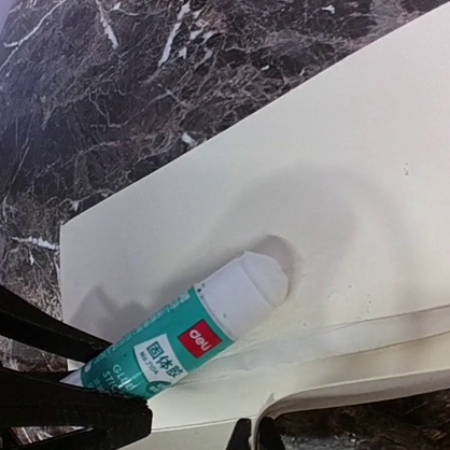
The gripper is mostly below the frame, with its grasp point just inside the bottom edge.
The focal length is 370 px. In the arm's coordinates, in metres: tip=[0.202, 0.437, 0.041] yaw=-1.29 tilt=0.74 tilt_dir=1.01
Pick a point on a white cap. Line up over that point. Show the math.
White cap: at (248, 287)
Going straight down, the gripper lands at: (299, 402)
Gap right in the picture ≈ -0.010 m
Gap up in the picture ≈ 0.040 m
Picture right, in the arm's axes = (cos(yaw), sin(yaw)) = (cos(-1.29), sin(-1.29)) = (0.277, -0.961)
Picture up, in the arm's axes = (-sin(yaw), cos(yaw)) = (0.961, 0.277)
Move = gap right · picture right + gap up · picture up = -0.010 · (0.277, -0.961) + 0.040 · (0.961, 0.277) = (0.036, 0.021) m
New position = tip + move = (0.202, 0.437) + (0.036, 0.021) = (0.238, 0.458) m
Length of the move = √(0.036² + 0.021²) = 0.042 m
Lined up already (within 0.02 m)? 0.042 ≥ 0.02, so no
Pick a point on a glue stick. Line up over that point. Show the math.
Glue stick: at (202, 322)
Going straight down, the gripper lands at: (299, 402)
Gap right in the picture ≈ -0.021 m
Gap up in the picture ≈ 0.030 m
Picture right, in the arm's axes = (cos(yaw), sin(yaw)) = (cos(-1.29), sin(-1.29)) = (0.277, -0.961)
Picture up, in the arm's axes = (-sin(yaw), cos(yaw)) = (0.961, 0.277)
Move = gap right · picture right + gap up · picture up = -0.021 · (0.277, -0.961) + 0.030 · (0.961, 0.277) = (0.023, 0.028) m
New position = tip + move = (0.202, 0.437) + (0.023, 0.028) = (0.225, 0.465) m
Length of the move = √(0.023² + 0.028²) = 0.036 m
Lined up already (within 0.02 m)? 0.036 ≥ 0.02, so no
